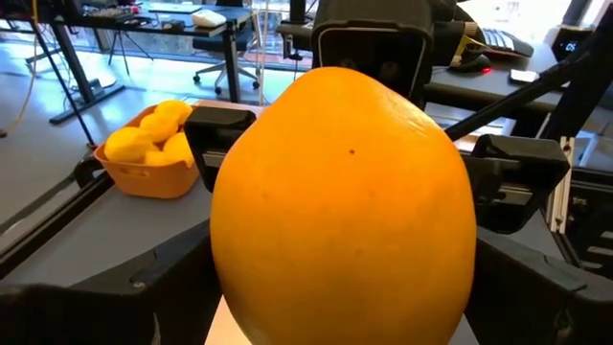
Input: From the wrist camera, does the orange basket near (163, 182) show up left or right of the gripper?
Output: left
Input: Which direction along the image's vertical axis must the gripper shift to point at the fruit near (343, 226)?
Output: up
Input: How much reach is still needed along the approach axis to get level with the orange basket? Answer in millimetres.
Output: approximately 354 mm
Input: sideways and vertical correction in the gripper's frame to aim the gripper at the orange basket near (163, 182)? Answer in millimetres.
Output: left 240 mm; down 119 mm
